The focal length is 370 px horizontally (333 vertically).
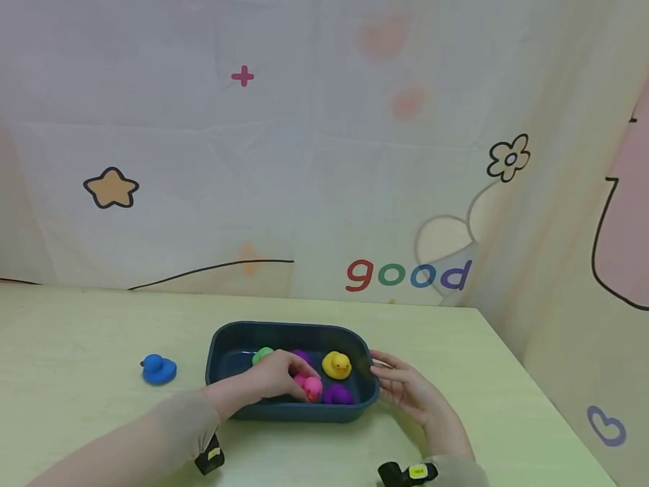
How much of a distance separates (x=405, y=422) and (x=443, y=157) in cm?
48.2

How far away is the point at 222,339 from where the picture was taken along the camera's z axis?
0.572 metres

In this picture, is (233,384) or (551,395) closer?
(233,384)

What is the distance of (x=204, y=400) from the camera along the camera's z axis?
40.2 centimetres

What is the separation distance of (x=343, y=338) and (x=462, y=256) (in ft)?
1.085

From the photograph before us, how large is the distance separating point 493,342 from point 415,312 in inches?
5.92

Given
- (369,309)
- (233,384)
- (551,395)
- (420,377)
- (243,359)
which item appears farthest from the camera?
(369,309)

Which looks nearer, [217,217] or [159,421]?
[159,421]

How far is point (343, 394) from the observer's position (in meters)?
0.547

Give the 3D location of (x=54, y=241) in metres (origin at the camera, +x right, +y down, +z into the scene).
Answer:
(-0.506, -0.005, 0.632)

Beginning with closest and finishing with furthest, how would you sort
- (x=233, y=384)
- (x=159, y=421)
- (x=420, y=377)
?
(x=159, y=421)
(x=233, y=384)
(x=420, y=377)

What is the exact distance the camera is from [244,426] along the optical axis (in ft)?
1.579

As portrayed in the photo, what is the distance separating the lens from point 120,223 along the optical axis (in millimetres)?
644

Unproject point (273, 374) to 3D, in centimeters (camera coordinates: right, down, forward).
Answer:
(-6.6, 19.1, 47.5)

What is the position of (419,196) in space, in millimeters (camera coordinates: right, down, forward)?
(173, -96, 720)

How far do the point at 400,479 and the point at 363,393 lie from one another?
0.482ft

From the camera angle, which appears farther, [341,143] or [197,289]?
[197,289]

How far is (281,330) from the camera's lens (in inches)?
24.65

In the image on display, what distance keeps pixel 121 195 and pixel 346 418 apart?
21.00 inches

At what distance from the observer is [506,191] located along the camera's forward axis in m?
0.741

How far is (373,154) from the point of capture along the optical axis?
26.56 inches

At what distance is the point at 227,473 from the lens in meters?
0.436

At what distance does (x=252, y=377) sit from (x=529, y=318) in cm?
56.3
